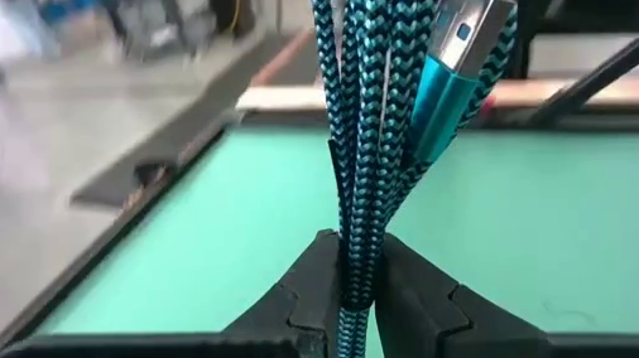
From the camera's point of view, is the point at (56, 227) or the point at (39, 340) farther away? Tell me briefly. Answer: It's the point at (56, 227).
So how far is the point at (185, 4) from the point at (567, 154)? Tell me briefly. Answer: Around 173.4 inches, point to point.
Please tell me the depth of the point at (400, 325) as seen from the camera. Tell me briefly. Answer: Somewhere near 3.2 inches.
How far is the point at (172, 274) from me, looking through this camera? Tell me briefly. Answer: I'd estimate 18.6 inches.
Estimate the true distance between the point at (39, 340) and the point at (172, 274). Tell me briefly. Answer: It's about 18.6 inches.
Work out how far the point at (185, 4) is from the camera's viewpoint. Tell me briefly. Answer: Close to 165.1 inches.
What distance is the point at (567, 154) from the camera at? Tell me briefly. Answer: Looks like 21.6 inches.
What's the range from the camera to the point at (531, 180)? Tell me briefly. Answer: Approximately 20.3 inches.
